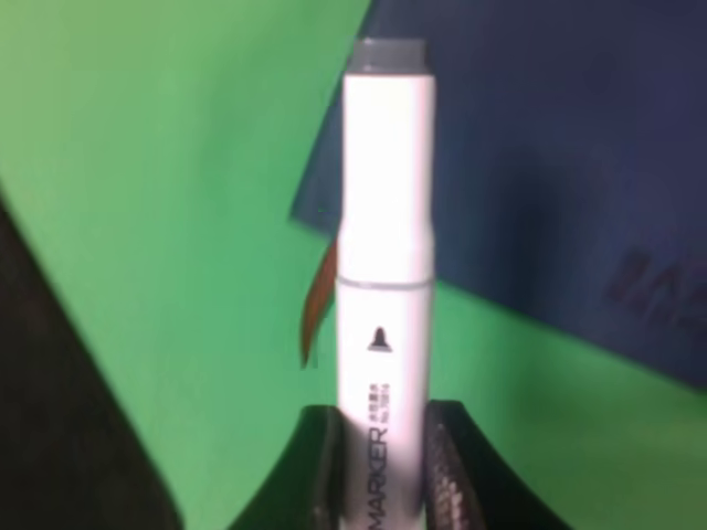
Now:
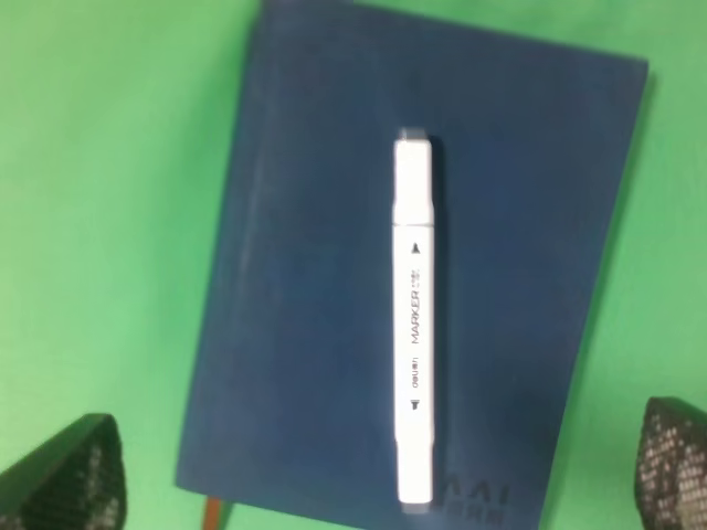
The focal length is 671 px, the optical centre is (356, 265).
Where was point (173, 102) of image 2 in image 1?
out of view
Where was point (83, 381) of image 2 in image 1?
[165, 73]
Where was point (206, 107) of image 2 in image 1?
out of view
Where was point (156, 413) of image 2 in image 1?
[262, 138]
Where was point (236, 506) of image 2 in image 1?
hidden
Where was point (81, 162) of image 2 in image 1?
out of view
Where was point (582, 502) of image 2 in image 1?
out of view
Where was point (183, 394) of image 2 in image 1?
[304, 119]
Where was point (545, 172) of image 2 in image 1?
out of view
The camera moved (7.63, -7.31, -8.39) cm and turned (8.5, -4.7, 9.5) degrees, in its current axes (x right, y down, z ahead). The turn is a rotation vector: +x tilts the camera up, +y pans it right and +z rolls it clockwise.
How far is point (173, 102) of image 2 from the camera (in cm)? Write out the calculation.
Match in image 1: out of view, so can't triangulate
Depth by eye ≈ 30.1 cm
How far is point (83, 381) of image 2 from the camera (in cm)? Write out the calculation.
Match in image 1: (165, 73)
Lens distortion: small
Without the rotation = (165, 73) rotated by (-8.5, 4.7, -9.5) degrees = (208, 207)
Shift in y = 207 - 381 = -174 px
Pixels from centre = 207 - 265 = -58 px
Depth = (focal length × move down - pixels from centre × move ahead) / shift = (671 × (-7.31) - (-58) × (-8.39)) / (-174) = (-4905.01 - 486.62) / (-174) = -5391.63 / (-174) = 31.0 cm
